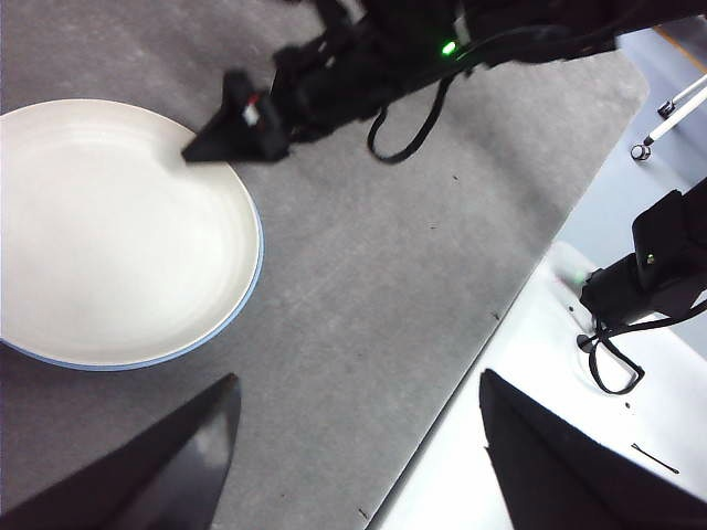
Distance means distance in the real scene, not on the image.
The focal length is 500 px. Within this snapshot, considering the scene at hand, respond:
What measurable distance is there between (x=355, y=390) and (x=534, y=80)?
0.531 metres

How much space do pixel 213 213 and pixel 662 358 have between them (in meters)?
0.488

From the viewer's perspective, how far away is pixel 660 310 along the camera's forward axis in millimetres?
458

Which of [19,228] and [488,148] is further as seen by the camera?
[488,148]

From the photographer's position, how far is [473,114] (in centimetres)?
61.4

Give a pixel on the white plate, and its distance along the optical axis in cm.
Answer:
(111, 232), 34.8 cm

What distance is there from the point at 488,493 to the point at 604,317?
222 millimetres

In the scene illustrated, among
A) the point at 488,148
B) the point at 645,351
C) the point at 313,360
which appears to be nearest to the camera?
the point at 313,360

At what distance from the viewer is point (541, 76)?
0.714 meters

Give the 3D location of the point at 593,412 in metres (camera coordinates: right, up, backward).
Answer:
(0.218, -0.138, -0.475)

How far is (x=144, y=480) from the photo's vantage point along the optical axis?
0.078 meters

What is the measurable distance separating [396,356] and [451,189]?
8.21 inches

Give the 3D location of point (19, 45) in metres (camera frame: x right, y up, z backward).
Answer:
(-0.284, 0.182, -0.414)

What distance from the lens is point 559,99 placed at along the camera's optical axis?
0.704m

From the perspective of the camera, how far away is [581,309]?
1.742ft

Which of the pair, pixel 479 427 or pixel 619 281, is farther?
pixel 619 281

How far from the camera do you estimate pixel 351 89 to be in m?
0.331

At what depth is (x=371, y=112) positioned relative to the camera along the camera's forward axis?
0.347 m
